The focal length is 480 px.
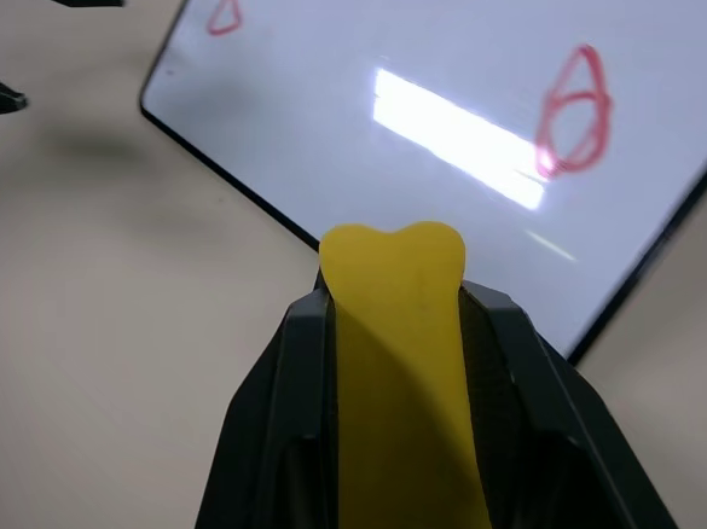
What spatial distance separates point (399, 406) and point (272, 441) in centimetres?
3.1

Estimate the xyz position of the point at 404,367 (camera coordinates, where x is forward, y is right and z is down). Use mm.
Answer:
(87, 9, 19)

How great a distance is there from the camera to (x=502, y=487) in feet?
0.229

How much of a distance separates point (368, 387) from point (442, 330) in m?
0.018

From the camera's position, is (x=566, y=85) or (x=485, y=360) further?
(x=566, y=85)

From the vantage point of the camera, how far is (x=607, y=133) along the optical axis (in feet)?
0.528

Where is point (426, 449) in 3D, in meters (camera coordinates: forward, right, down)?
(0.082, 0.012, 0.032)

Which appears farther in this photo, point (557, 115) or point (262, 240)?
point (262, 240)

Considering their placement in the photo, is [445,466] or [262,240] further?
[262,240]

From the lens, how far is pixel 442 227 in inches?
4.13

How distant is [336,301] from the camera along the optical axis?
0.094 metres

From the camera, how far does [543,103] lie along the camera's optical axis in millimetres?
171

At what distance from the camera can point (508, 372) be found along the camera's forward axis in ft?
0.223

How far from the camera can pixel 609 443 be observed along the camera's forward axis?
6.2 cm

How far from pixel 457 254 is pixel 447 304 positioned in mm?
13

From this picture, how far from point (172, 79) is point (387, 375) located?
10.14 inches

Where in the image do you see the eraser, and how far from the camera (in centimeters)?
[397, 368], 8.7 centimeters

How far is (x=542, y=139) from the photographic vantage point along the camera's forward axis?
0.171 meters
